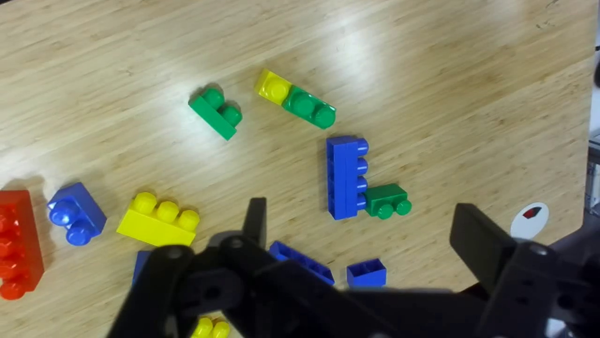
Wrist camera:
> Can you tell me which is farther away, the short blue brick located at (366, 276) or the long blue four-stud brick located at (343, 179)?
the short blue brick
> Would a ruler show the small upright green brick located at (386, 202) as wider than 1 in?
yes
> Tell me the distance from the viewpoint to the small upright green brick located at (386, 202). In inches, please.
20.8 in
